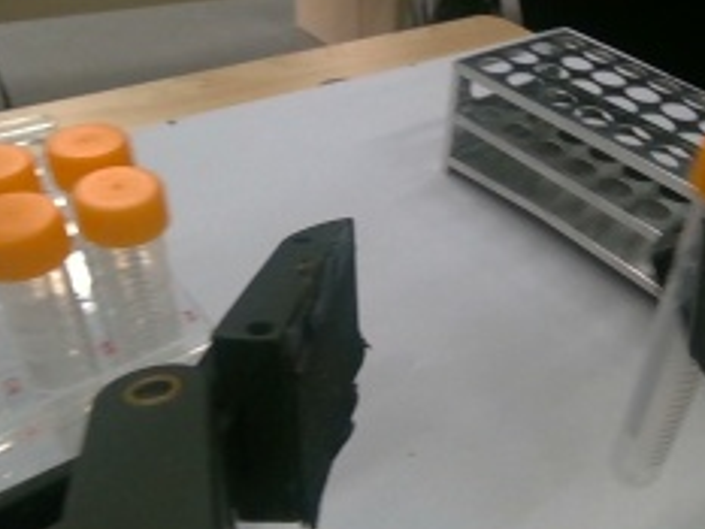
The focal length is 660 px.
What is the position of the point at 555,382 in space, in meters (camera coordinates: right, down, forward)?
(0.090, 0.052, 0.280)

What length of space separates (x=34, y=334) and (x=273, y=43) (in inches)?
86.33

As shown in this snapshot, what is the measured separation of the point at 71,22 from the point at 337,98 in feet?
6.925

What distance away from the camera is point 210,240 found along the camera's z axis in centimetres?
34.9

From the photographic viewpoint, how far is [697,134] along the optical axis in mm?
305

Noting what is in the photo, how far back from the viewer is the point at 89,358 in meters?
0.192

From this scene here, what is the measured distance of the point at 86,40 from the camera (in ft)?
7.139

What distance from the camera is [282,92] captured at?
52.7 cm

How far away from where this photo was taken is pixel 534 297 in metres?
0.321

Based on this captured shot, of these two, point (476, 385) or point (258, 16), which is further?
point (258, 16)

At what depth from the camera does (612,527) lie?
0.228 metres

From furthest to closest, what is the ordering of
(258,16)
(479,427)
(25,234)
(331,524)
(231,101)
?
(258,16), (231,101), (479,427), (331,524), (25,234)

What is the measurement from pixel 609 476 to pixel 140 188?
0.643 ft

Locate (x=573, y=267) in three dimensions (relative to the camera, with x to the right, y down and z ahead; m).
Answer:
(0.119, 0.002, 0.339)

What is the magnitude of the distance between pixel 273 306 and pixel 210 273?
0.255 m

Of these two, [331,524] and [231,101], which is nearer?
[331,524]

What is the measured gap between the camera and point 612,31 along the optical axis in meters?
1.290
